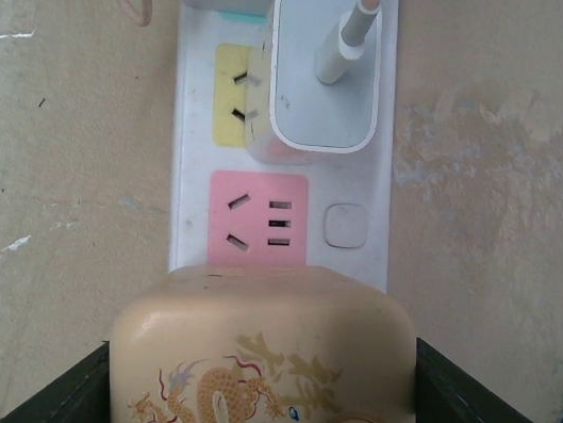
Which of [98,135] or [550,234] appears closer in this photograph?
[98,135]

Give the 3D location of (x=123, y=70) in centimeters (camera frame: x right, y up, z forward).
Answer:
(-6.6, 5.9, 17.2)

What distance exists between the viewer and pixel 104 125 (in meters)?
0.169

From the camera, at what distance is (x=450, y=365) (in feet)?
0.264

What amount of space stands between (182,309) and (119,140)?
11.7cm

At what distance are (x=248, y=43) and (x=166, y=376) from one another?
0.506 ft

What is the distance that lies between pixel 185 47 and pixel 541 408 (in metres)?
0.267

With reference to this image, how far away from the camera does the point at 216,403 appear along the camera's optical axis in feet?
0.241

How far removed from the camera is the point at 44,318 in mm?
161

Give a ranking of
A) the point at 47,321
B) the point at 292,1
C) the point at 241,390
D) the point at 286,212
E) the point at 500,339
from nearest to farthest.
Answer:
the point at 241,390
the point at 292,1
the point at 47,321
the point at 286,212
the point at 500,339

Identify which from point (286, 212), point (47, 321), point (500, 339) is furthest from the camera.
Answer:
point (500, 339)

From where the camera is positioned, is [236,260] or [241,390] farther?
[236,260]

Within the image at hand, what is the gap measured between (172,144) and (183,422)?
13.5 cm

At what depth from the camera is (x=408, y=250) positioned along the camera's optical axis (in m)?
0.212

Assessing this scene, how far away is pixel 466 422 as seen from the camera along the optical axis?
6.6 cm

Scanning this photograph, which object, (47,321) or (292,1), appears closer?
(292,1)

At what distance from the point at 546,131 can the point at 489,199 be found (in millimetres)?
56

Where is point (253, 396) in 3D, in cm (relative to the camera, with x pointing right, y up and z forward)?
(-0.5, -3.3, 7.4)

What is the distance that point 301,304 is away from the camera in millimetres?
80

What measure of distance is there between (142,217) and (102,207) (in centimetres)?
1.6

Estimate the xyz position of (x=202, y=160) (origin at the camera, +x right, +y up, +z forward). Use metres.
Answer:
(-0.034, 0.022, 0.181)

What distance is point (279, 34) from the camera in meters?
0.122

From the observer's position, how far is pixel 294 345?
7.7cm
